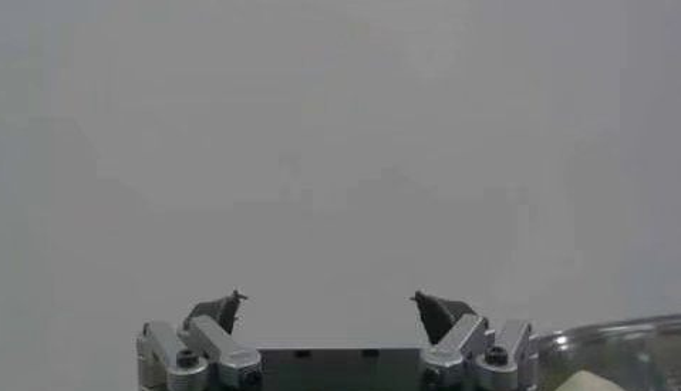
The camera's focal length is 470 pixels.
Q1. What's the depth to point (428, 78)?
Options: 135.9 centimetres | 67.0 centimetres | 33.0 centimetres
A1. 67.0 centimetres

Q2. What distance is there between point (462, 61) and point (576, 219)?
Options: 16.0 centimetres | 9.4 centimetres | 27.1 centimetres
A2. 27.1 centimetres

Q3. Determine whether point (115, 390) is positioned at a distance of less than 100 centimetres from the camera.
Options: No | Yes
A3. Yes

